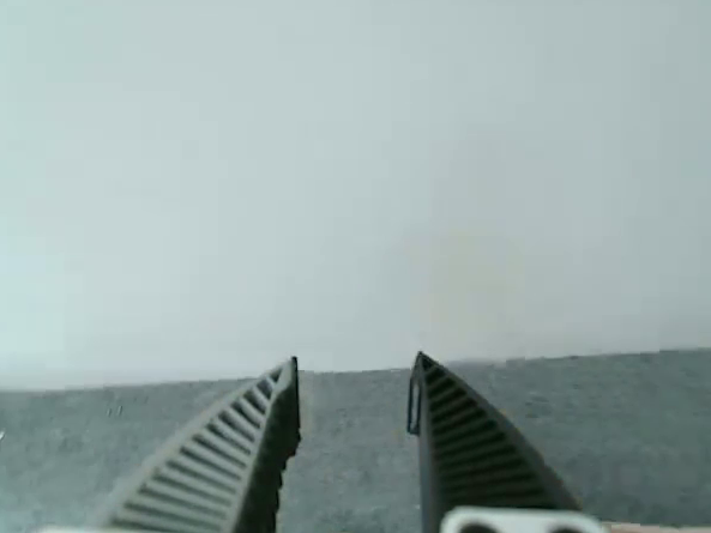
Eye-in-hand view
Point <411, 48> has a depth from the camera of 29 cm.
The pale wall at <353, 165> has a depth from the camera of 35 cm.
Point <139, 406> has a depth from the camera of 45 cm.
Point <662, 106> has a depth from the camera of 31 cm.
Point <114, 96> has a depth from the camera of 33 cm.
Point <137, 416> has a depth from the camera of 44 cm.
